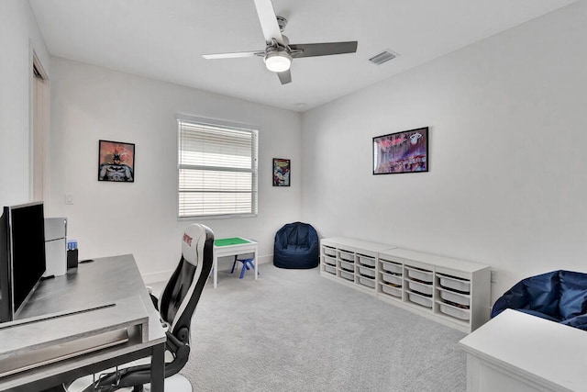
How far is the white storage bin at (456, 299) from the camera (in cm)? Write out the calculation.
Endpoints: (439, 294), (470, 301)
True size: about 30.1 cm
Size in the image = sqrt((470 - 439)^2 + (301 - 294)^2) = 32 px
Focal length: about 280 px
Depth = focal length * true size / size in the image = 280 * 30.1 / 32 = 263.4 cm
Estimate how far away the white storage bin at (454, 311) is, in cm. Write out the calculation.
Endpoints: (439, 308), (469, 316)
True size: about 30.1 cm
Size in the image = sqrt((469 - 439)^2 + (316 - 308)^2) = 31 px
Depth = focal length * true size / size in the image = 280 * 30.1 / 31 = 271.9 cm
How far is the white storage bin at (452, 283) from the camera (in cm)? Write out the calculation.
Endpoints: (439, 281), (470, 288)
True size: about 30.7 cm
Size in the image = sqrt((470 - 439)^2 + (288 - 281)^2) = 32 px
Depth = focal length * true size / size in the image = 280 * 30.7 / 32 = 268.6 cm
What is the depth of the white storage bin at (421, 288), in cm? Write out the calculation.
Endpoints: (407, 284), (433, 291)
True size: about 27.7 cm
Size in the image = sqrt((433 - 407)^2 + (291 - 284)^2) = 27 px
Depth = focal length * true size / size in the image = 280 * 27.7 / 27 = 287.3 cm
